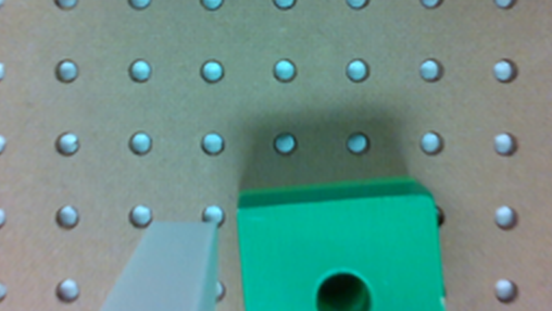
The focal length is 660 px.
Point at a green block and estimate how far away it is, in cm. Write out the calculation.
Position in the image: (342, 255)
Edges: (241, 268), (441, 252)
Span in the image = √((441 − 241)² + (268 − 252)²) = 201 px
True span ≈ 5.9 cm
Distance from the camera = focal length × true span ÷ span in the image = 660 × 5.9 ÷ 201 = 19.4 cm
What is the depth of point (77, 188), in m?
0.232
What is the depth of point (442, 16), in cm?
23.1
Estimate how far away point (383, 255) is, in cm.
19.9
